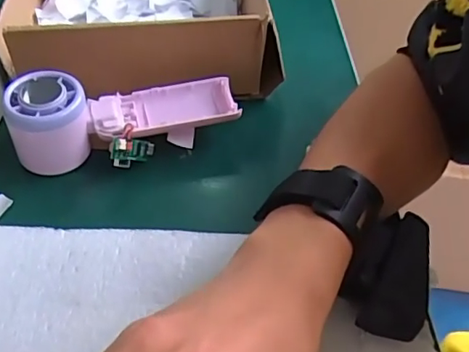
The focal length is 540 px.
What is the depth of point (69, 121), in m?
0.357
